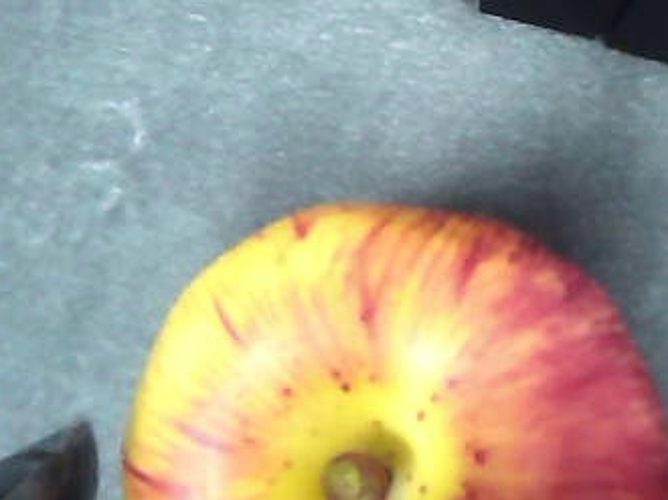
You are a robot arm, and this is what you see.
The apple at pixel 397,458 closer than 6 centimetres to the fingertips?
Yes.
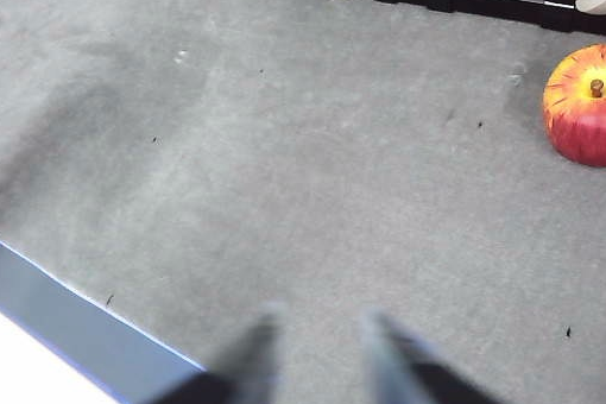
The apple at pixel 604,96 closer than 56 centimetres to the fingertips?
Yes.
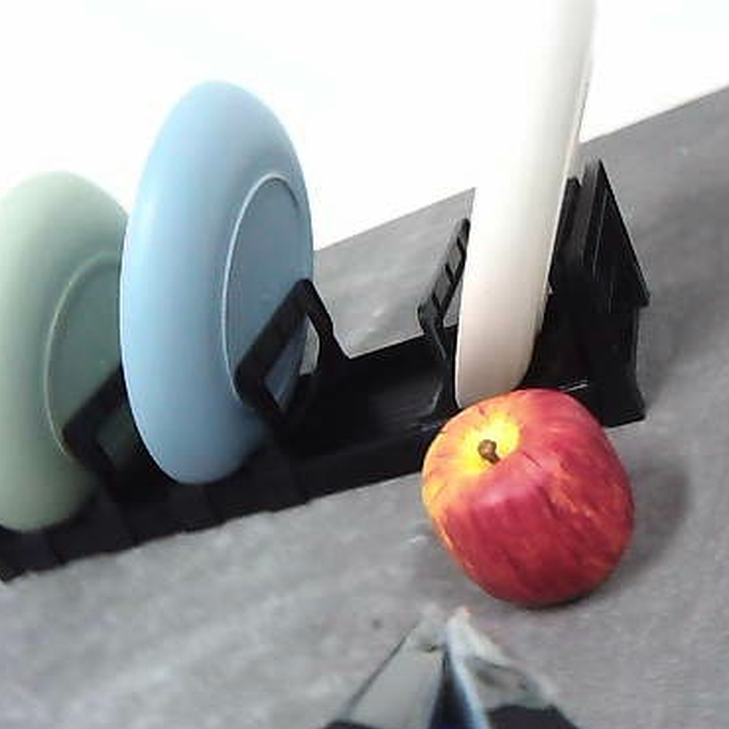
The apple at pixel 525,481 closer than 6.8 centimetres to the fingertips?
No.
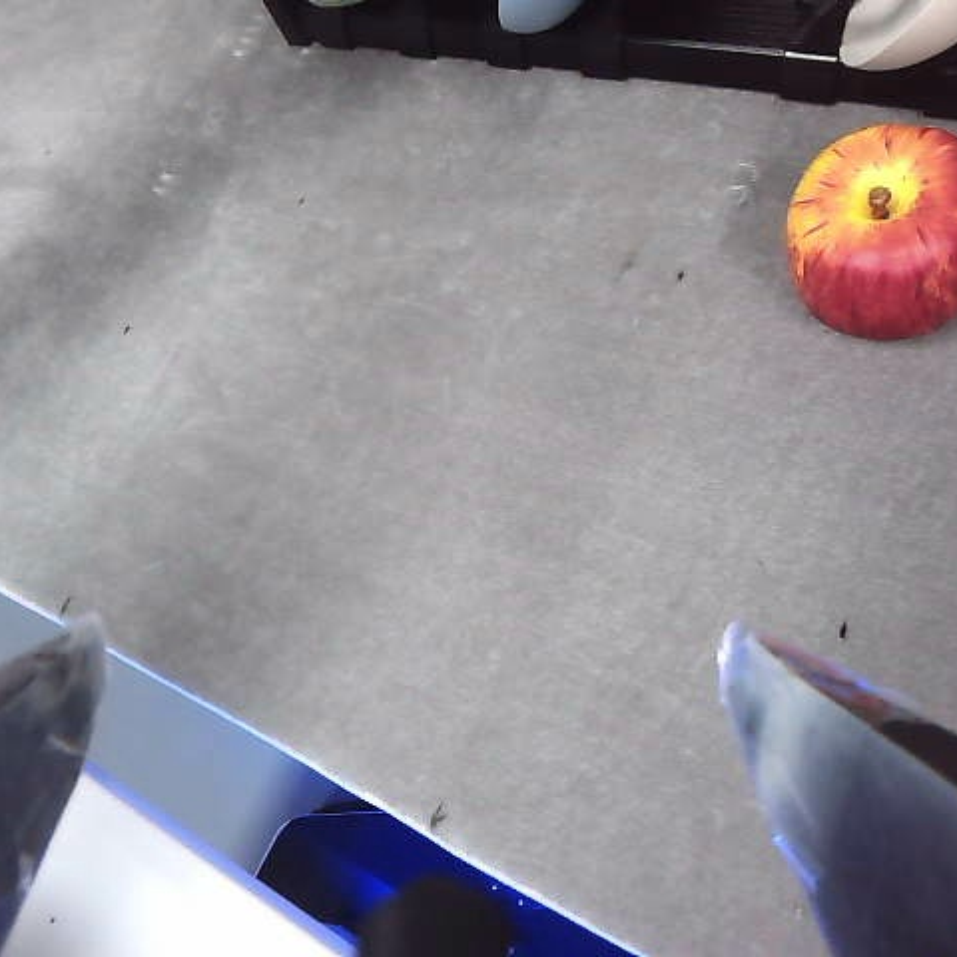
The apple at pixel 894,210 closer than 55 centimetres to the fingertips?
Yes.
